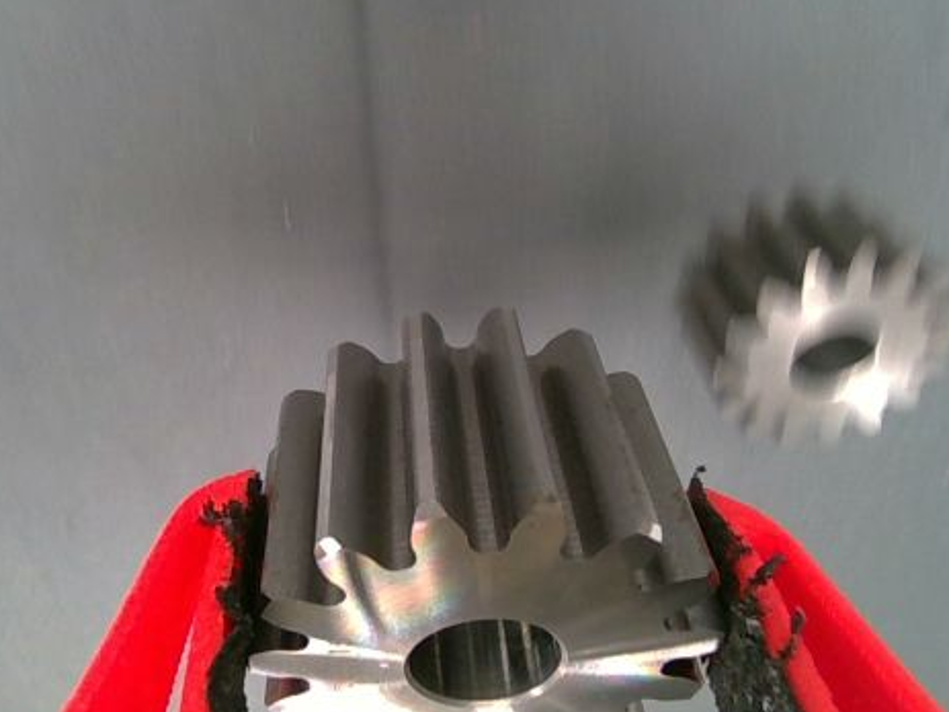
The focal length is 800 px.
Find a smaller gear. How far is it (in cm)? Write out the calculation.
Position in the image: (822, 325)
Edges: (743, 421), (878, 230)
Size in the image = sqrt((878 - 743)^2 + (421 - 230)^2) = 234 px
Physical size: about 4.5 cm
Depth = focal length * physical size / size in the image = 800 * 4.5 / 234 = 15.4 cm
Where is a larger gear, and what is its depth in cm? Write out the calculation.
Position in the image: (486, 581)
Edges: (267, 542), (702, 542)
Size in the image = 702 - 267 = 435 px
Physical size: about 4.3 cm
Depth = focal length * physical size / size in the image = 800 * 4.3 / 435 = 7.9 cm
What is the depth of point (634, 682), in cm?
8.3
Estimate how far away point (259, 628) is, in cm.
8.1
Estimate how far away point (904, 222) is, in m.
0.163
